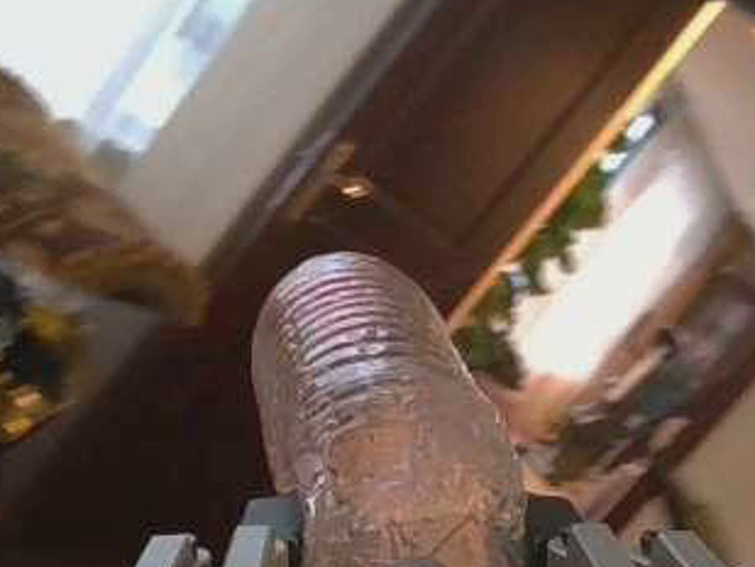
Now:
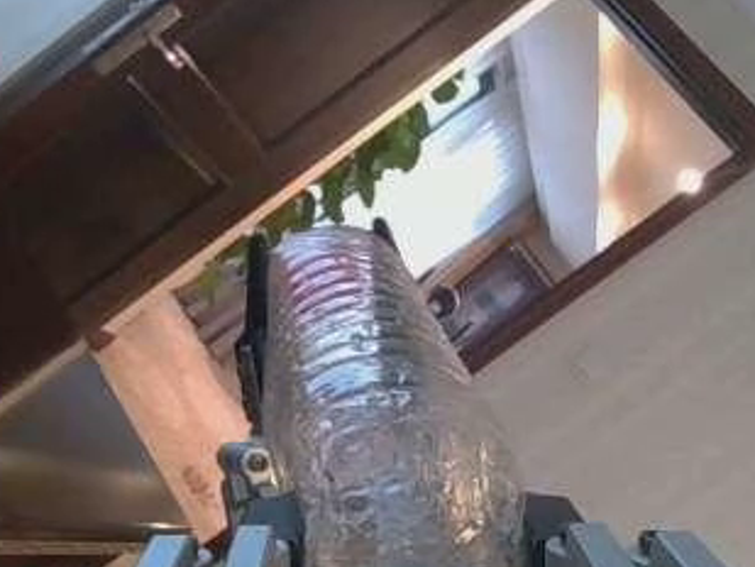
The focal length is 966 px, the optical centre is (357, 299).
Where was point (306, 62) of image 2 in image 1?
[476, 156]
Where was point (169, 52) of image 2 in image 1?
[348, 185]
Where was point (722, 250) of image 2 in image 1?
out of view
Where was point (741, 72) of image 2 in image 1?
out of view
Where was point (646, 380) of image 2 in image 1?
out of view
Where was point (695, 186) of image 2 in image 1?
out of view
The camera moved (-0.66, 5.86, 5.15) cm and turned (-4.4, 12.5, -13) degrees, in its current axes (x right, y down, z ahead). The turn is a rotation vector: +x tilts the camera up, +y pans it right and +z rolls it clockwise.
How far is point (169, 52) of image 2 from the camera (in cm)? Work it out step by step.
Same point in image 1: (348, 185)
Lens distortion: small
Without the rotation = (348, 185) rotated by (4.4, -12.5, 13) degrees = (170, 82)
Parallax in y = 82 - 52 = 30 px
Pixels from centre = 82 - 299 = -217 px
Depth = (focal length * move down - pixels from centre * move ahead) / parallax = (966 * 5.86 - (-217) * 5.15) / 30 = (5660.76 - (-1117.55)) / 30 = 6778.31 / 30 = 225.9 cm
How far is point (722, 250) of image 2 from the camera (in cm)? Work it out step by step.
Same point in image 1: out of view, so can't triangulate
Estimated depth: about 248.4 cm
